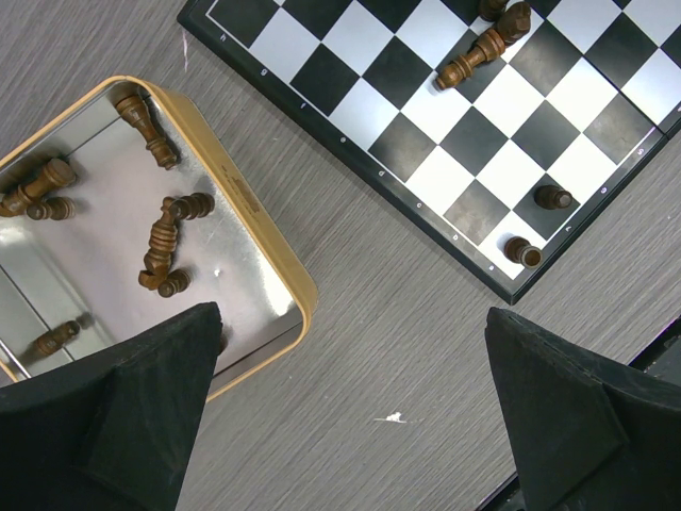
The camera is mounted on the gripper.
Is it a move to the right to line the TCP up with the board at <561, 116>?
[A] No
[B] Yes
B
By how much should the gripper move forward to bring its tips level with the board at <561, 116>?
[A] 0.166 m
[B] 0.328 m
A
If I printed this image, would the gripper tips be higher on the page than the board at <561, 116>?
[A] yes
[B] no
B
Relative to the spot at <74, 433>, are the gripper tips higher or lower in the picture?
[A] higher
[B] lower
A
